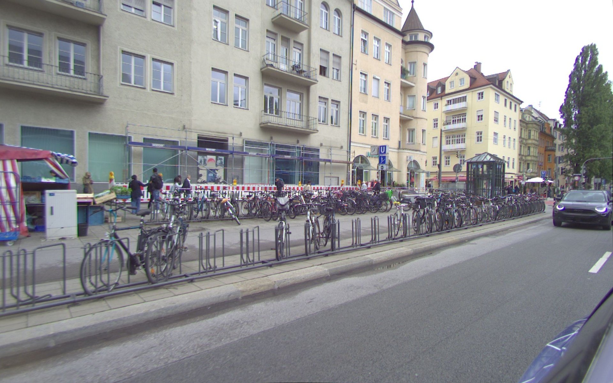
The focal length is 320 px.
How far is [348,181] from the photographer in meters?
29.3

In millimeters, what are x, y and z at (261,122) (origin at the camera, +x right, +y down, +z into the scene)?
(-3007, -4587, 23109)

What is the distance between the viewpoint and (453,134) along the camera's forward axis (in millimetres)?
57768

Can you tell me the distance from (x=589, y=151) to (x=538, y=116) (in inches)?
625

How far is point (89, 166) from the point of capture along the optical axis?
16.5 meters

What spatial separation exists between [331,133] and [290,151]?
15.1 ft

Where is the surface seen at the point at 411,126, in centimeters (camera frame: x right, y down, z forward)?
(1272, -690, 3684)

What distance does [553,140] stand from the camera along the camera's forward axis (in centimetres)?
7843

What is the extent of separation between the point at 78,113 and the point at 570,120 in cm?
8495

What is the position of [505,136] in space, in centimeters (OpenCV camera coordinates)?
(3641, -893, 5668)

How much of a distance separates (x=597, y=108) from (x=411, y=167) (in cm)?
6028

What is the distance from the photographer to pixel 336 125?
92.7 feet

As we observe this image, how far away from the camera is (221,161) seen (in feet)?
69.7

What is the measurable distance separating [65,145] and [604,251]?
2112 cm

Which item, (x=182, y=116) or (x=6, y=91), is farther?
(x=182, y=116)

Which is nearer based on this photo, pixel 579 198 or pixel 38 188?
pixel 38 188

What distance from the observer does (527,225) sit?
1264 cm

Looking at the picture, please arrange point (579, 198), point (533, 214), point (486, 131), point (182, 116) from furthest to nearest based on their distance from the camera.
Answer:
point (486, 131) → point (182, 116) → point (533, 214) → point (579, 198)

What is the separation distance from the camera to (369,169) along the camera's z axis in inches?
1254

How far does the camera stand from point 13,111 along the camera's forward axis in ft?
47.7

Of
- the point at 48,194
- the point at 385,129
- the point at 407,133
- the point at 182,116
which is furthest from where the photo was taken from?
the point at 407,133

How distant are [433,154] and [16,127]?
60.7m

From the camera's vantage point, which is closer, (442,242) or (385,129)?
(442,242)
